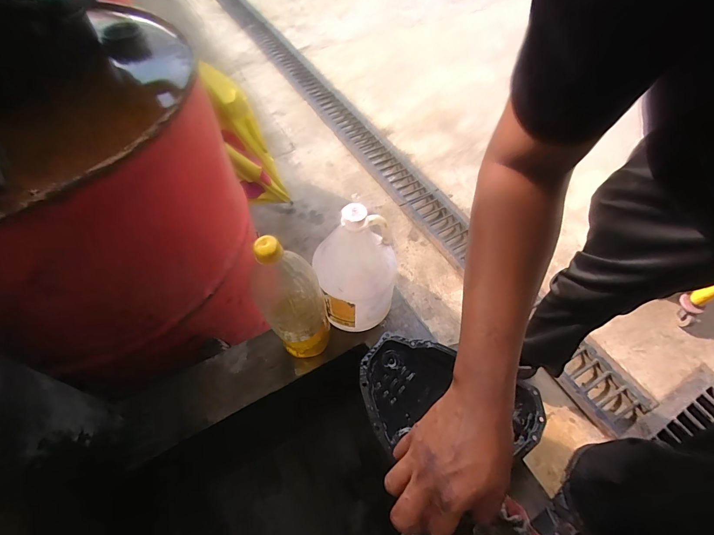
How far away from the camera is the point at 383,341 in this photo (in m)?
0.62

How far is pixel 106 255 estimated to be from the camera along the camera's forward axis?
0.45 meters

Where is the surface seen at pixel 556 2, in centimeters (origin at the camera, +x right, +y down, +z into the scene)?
(14.5, -19.3, 24.7)

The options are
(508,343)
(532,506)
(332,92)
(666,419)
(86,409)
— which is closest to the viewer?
(508,343)

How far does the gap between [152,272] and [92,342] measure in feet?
0.46

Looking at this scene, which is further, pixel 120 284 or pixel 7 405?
pixel 120 284

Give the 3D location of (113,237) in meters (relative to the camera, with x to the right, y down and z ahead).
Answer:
(-0.315, -0.039, 0.440)

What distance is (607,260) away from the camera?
57.4 cm

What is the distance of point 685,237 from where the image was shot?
0.45 metres

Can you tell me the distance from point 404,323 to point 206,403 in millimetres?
402

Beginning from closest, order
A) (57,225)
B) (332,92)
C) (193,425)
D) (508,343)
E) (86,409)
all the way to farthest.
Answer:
(508,343), (57,225), (86,409), (193,425), (332,92)

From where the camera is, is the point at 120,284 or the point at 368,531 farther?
the point at 368,531

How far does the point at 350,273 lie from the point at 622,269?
43.5 cm

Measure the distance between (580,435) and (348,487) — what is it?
0.72 m

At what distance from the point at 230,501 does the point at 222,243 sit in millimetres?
717

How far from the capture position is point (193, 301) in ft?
1.94

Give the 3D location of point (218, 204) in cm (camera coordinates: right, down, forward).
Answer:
(-24.8, -11.4, 61.1)

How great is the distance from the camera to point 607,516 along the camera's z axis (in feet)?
1.34

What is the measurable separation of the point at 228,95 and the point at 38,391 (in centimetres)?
85.9

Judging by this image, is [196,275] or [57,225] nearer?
[57,225]

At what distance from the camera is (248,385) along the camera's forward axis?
63.1 cm

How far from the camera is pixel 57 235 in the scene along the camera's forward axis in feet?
1.28

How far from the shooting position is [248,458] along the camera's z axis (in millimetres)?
960
